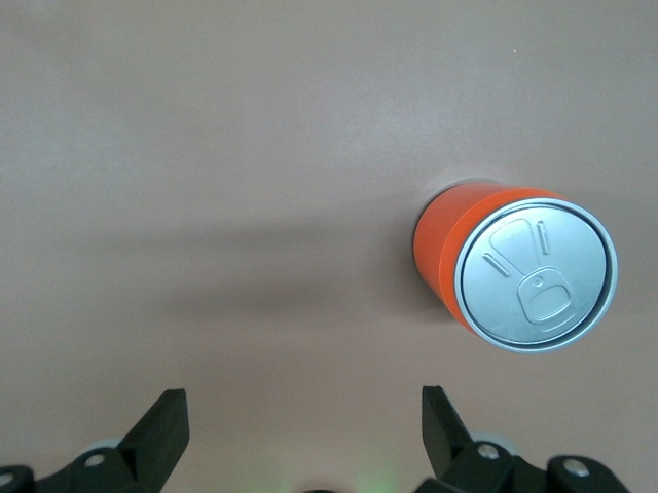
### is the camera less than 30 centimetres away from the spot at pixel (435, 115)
No

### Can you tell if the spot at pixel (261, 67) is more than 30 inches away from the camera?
No

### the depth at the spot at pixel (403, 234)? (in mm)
608 millimetres

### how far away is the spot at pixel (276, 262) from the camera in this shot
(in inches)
24.6 inches

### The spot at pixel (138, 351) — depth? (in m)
0.665 metres

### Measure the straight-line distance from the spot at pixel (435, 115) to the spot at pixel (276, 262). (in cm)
32.3 centimetres

